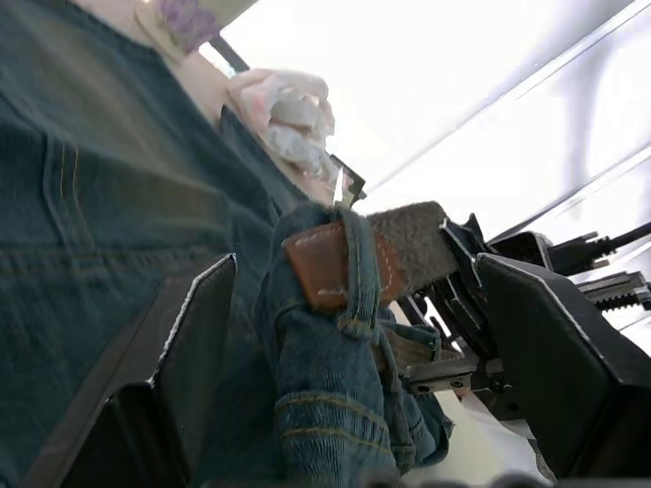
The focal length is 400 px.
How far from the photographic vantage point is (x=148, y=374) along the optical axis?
58 mm

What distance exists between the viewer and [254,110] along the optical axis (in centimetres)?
53.8

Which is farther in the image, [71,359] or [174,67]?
[174,67]

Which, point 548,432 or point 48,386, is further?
point 48,386

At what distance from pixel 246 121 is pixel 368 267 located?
455mm

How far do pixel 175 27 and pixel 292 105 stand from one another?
20.1 cm

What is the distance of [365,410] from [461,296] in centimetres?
8.4

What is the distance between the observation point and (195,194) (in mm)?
255

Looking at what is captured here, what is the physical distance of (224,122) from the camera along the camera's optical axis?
1.286 ft

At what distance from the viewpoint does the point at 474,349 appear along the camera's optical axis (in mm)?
188

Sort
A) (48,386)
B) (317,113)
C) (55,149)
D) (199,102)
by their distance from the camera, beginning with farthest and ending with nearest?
(317,113) > (199,102) > (55,149) > (48,386)

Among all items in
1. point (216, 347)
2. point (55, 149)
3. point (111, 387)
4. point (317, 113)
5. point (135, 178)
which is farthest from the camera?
point (317, 113)

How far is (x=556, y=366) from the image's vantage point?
69 mm

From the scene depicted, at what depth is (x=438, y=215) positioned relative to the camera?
173 millimetres

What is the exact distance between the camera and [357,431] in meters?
0.103

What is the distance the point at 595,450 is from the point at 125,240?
0.564 feet

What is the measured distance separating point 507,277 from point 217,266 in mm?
64

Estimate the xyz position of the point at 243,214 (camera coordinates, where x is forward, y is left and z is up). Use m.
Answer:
(0.290, 0.059, 0.021)

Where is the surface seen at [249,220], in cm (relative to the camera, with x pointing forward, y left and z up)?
(29.2, 5.5, 1.7)

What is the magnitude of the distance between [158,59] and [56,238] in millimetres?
265

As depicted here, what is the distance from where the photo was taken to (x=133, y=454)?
0.058m

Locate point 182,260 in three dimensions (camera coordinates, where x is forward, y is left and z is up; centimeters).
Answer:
(19.9, 7.1, -0.9)

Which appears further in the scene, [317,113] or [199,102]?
[317,113]
